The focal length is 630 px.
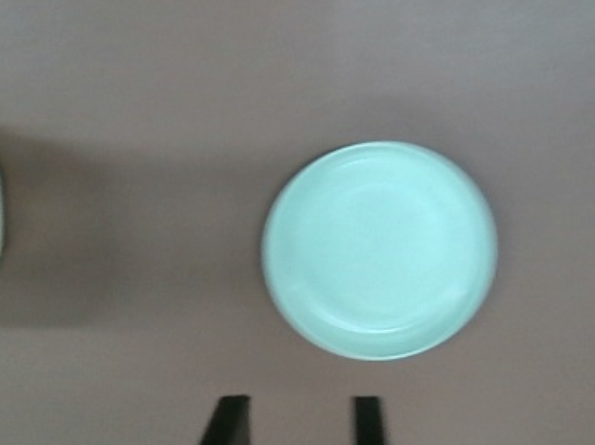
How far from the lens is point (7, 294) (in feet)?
2.00

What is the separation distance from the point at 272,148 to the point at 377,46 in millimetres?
129

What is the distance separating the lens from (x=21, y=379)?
62.9 cm

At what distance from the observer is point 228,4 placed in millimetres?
535

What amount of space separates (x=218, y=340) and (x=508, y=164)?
31.4cm

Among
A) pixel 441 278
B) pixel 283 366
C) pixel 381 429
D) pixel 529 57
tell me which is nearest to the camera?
pixel 381 429

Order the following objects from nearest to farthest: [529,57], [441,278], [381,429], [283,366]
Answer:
[381,429] < [529,57] < [441,278] < [283,366]

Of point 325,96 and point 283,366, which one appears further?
point 283,366

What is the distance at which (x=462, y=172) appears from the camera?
0.55 metres

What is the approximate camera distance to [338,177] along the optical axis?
1.809 ft

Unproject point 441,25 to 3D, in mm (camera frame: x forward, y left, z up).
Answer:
(525, -124, 170)

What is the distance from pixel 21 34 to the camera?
55.4cm

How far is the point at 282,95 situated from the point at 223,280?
17.9 centimetres

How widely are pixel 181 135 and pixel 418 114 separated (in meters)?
0.21

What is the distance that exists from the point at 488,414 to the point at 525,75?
32.5cm

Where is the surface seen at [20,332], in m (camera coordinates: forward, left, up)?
(0.618, 0.263, -0.104)

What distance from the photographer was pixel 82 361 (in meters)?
0.62

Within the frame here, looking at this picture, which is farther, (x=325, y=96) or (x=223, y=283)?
(x=223, y=283)

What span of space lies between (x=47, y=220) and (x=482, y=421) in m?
0.45

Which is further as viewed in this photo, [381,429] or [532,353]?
[532,353]

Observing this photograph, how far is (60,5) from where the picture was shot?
0.55 meters

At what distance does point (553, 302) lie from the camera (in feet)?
1.88

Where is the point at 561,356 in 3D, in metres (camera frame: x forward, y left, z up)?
(0.585, -0.253, -0.128)
